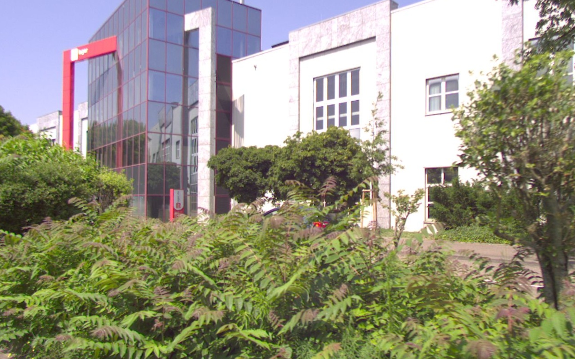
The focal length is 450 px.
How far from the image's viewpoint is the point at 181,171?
35.0 metres

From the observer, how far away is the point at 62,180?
7.37 meters

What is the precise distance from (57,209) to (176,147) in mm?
28550

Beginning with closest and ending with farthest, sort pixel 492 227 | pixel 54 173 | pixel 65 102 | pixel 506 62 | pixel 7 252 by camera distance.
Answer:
pixel 506 62 < pixel 7 252 < pixel 54 173 < pixel 492 227 < pixel 65 102

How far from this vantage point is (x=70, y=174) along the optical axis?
7540mm

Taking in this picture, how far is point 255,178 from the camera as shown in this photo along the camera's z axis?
2597cm

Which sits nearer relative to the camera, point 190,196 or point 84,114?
point 190,196

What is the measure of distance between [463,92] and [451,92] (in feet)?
2.69

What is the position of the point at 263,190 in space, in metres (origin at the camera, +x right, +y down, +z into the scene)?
(-1.36, 0.65, 26.28)

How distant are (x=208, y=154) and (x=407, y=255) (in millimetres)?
22550

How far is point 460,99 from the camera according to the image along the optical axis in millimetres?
24221

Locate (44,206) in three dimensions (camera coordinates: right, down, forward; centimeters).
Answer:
(-381, 41, 722)

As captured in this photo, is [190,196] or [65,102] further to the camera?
[65,102]

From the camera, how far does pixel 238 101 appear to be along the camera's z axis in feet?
122

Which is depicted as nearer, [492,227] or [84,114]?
[492,227]

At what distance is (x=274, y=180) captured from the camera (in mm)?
22448

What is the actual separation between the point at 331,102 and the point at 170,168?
1321cm

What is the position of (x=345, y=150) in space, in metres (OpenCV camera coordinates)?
(2.97, -1.44, 22.89)

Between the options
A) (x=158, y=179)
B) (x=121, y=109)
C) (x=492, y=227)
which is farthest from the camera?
(x=121, y=109)

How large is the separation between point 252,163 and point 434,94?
437 inches

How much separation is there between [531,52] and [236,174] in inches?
927

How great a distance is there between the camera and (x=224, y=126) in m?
37.3

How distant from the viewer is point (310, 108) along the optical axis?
31.7 meters
